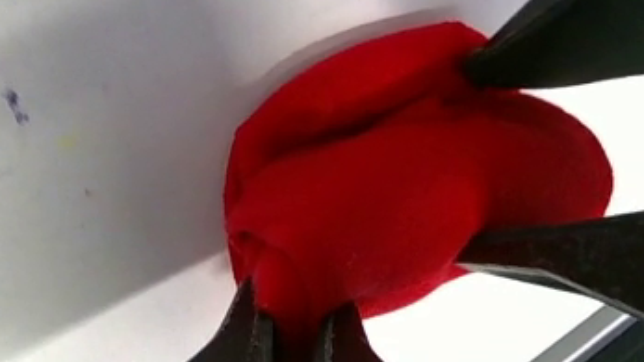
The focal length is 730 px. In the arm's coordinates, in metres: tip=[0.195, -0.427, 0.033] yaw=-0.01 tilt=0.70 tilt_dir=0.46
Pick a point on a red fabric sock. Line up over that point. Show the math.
Red fabric sock: pixel (373, 164)
Spot straight below the gripper: (249, 238)
Error right in the image ≈ 0.012 m
Error up in the image ≈ 0.029 m
Image right, in the arm's axes = (cos(yaw), sin(yaw)) = (cos(-0.01), sin(-0.01)) = (1.000, -0.010)
Image up, in the arm's axes = (-sin(yaw), cos(yaw)) = (0.010, 1.000)
Move = error right × image right + error up × image up = 0.012 × (1.000, -0.010) + 0.029 × (0.010, 1.000) = (0.012, 0.029) m
Goal = tip + move = (0.195, -0.427) + (0.012, 0.029) = (0.207, -0.398) m
Length of the move = √(0.012² + 0.029²) = 0.031 m
Lined up to begin with (within 0.02 m)? 0.031 ≥ 0.02, so no
